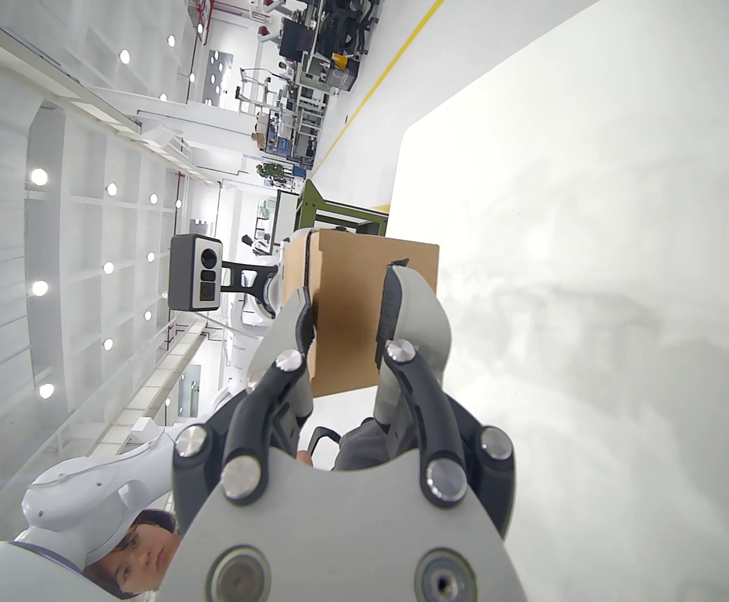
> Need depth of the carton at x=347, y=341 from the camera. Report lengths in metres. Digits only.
0.143
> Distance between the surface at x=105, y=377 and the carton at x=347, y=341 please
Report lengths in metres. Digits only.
5.915
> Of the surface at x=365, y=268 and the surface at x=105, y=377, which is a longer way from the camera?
surface at x=105, y=377
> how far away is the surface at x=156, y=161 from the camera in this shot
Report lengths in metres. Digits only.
4.635
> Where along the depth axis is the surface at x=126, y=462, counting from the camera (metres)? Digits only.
0.383
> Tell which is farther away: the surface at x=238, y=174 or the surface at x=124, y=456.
surface at x=238, y=174
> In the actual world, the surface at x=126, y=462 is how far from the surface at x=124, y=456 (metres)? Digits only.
0.009
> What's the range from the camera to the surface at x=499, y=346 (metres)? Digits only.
0.307
